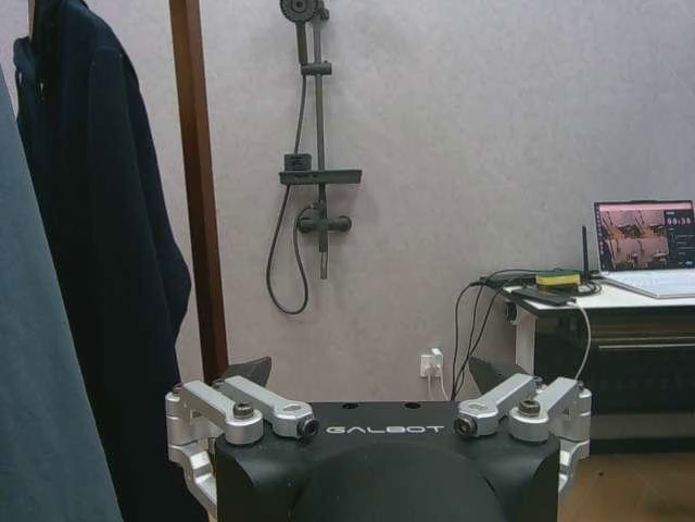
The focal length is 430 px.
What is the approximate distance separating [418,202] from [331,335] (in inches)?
23.05

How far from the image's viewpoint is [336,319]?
160.4 cm

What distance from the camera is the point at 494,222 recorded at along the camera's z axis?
1553 millimetres

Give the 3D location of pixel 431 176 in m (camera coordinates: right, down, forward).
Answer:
(0.292, -0.323, 1.529)

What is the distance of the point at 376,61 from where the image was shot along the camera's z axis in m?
1.472

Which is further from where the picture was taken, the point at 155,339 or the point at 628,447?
the point at 628,447

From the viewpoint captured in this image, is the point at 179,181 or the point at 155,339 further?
the point at 179,181

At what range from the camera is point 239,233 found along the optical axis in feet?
5.105

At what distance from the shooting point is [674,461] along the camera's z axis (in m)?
1.617

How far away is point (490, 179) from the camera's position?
153.0 centimetres

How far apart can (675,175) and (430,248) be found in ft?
3.007

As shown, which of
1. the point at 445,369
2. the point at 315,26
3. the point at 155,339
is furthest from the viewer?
the point at 445,369

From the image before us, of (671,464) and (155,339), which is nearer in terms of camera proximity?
(155,339)

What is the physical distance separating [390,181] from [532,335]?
2.304 ft

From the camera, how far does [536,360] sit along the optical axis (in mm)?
1390

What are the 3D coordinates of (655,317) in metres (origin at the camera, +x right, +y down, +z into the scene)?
(0.909, 0.147, 1.263)

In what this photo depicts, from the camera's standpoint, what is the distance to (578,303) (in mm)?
1096

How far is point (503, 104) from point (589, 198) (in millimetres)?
460

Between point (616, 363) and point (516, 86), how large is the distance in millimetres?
1002

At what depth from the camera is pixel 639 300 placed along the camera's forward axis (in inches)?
44.09

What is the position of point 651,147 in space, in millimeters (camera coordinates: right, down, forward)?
(1073, -428, 1512)

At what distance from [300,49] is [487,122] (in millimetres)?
683

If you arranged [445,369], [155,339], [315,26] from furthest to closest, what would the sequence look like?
[445,369]
[315,26]
[155,339]
